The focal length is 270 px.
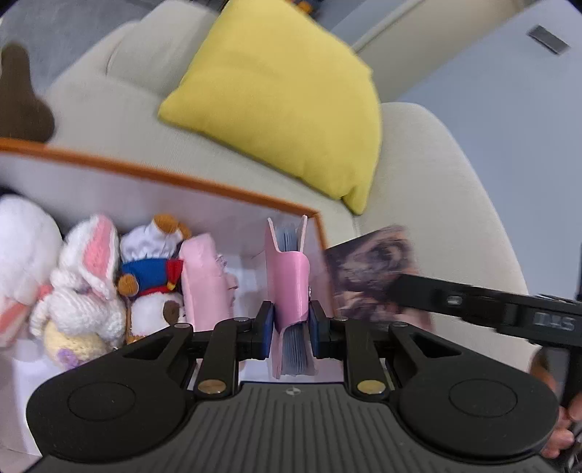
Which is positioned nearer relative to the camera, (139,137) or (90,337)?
(90,337)

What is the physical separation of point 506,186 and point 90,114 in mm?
876

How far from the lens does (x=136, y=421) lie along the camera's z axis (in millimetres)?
43

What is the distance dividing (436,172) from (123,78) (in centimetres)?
61.7

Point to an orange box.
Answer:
(204, 182)

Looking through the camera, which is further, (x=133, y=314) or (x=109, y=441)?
(x=133, y=314)

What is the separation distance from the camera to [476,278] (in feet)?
1.291

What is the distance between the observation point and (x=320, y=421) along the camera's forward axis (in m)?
0.051

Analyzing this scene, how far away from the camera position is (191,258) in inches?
7.47

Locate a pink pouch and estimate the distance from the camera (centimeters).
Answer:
(206, 283), 18.1 centimeters

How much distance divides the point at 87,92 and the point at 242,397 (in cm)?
41.5

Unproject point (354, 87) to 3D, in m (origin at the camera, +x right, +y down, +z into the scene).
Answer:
(0.114, -0.301, 0.439)

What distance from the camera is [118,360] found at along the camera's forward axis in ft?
0.208

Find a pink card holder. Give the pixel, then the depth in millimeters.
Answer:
(289, 276), 138 millimeters

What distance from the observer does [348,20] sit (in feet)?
4.106

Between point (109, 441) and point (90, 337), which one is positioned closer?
point (109, 441)

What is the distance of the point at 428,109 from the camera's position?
77.2 centimetres

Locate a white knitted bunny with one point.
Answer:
[88,276]

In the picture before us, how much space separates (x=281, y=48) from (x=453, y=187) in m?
0.412

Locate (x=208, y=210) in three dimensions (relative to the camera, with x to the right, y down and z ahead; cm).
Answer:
(-6.2, -2.6, 19.0)

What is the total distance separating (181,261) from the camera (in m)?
0.188
